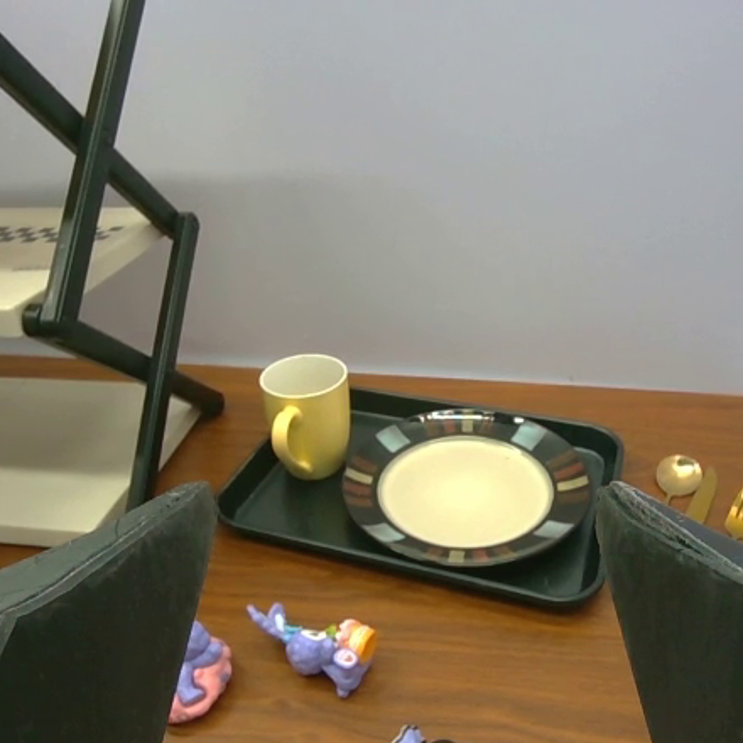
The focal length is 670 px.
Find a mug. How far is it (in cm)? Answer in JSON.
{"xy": [304, 387], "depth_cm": 63.9}
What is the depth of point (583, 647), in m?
0.475
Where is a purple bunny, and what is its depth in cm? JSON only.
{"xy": [313, 650], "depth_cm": 44.4}
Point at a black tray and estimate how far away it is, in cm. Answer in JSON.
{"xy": [276, 507], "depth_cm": 61.5}
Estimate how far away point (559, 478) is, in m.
0.604
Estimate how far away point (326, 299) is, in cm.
78.3
